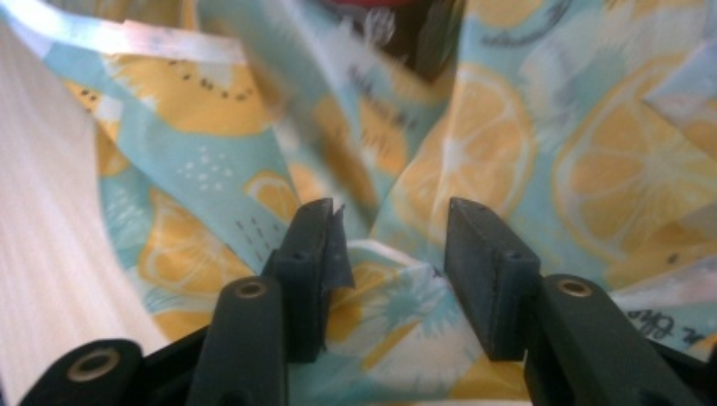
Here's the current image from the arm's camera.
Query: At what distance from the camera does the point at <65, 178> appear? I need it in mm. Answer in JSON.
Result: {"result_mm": 162}
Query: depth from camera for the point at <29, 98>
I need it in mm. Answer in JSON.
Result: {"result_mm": 171}
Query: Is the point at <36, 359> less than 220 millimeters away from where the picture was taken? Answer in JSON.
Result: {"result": true}
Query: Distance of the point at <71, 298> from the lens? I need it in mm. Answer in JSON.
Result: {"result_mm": 150}
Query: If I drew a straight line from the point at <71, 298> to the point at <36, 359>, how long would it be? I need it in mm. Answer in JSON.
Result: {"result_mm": 26}
